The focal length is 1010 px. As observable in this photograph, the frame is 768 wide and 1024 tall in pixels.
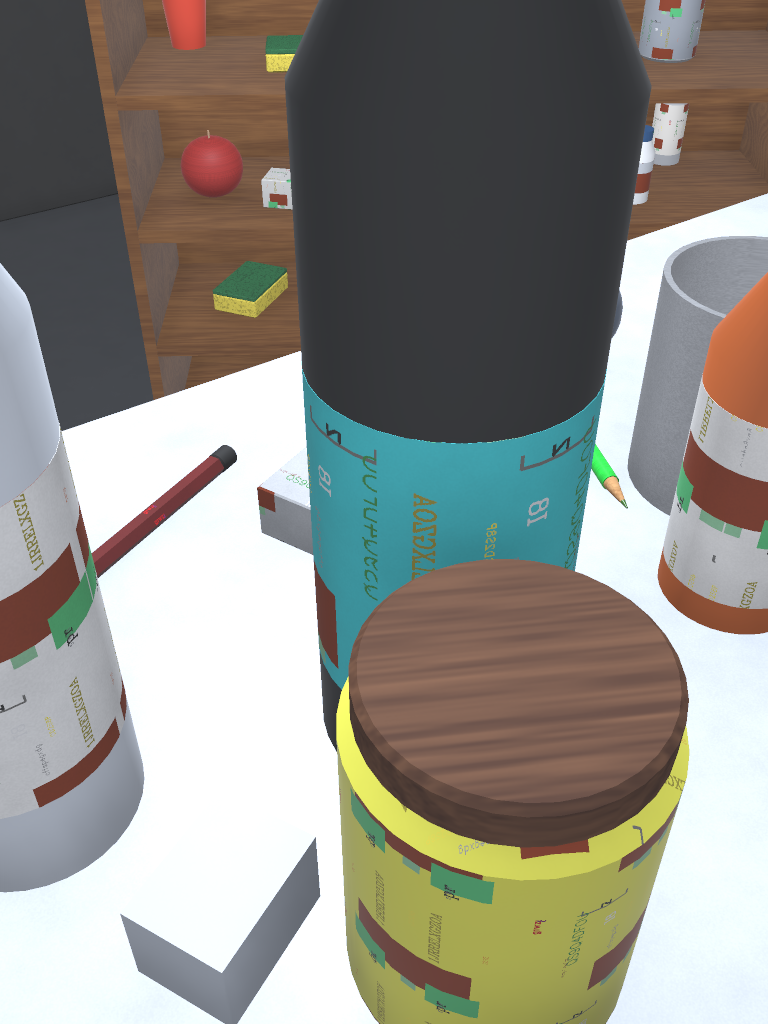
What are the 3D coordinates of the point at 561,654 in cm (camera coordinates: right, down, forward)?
(4.2, 3.4, 24.1)

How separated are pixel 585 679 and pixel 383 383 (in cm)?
8.7

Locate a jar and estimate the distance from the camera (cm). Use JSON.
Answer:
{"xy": [504, 793], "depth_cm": 21.1}

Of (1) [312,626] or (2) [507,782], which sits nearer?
(2) [507,782]

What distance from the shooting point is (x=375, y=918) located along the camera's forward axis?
0.258m

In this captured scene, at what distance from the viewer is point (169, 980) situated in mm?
302

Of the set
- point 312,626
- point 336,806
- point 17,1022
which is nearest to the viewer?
point 17,1022

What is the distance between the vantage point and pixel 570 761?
0.711ft

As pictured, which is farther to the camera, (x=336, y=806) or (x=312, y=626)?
(x=312, y=626)

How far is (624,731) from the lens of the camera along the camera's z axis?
0.731 ft

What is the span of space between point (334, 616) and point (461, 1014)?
0.122 metres

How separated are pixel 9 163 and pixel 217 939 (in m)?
2.189

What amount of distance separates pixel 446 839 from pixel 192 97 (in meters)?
1.169

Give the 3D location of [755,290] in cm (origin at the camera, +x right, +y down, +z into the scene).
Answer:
(13.2, -7.9, 36.0)

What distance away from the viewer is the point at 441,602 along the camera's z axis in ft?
0.834

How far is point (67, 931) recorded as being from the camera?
322 mm

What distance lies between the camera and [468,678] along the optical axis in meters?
0.235

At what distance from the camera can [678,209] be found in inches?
53.92
